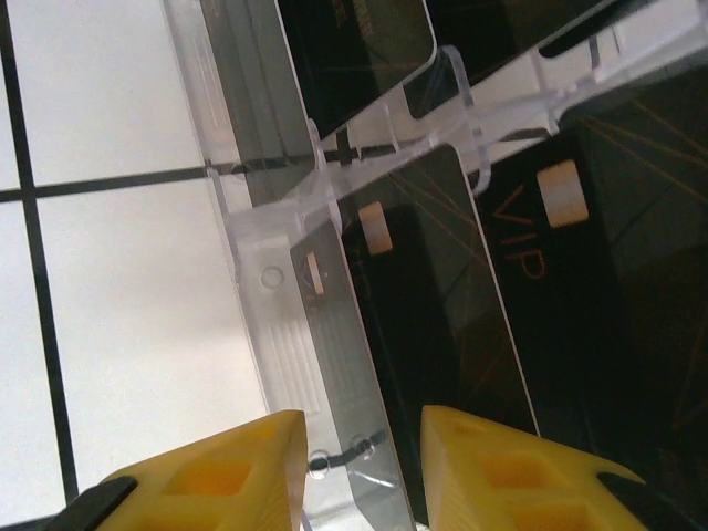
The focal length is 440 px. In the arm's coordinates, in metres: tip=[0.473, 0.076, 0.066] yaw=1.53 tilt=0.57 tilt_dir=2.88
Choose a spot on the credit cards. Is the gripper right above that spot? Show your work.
Credit cards: at (443, 333)
Going straight down, the gripper lands at: (344, 397)
Offset right in the picture ≈ 0.016 m
Offset up in the picture ≈ 0.021 m
Picture right, in the arm's axes = (cos(yaw), sin(yaw)) = (cos(1.53), sin(1.53)) = (0.041, 0.999)
Picture up, in the arm's axes = (-sin(yaw), cos(yaw)) = (-0.999, 0.041)
Move = offset right × picture right + offset up × picture up = 0.016 × (0.041, 0.999) + 0.021 × (-0.999, 0.041) = (-0.020, 0.017) m
Goal = tip + move = (0.473, 0.076) + (-0.020, 0.017) = (0.453, 0.093) m
Length of the move = √((-0.020)² + 0.017²) = 0.026 m
Lined up (within 0.02 m)? 0.026 ≥ 0.02, so no
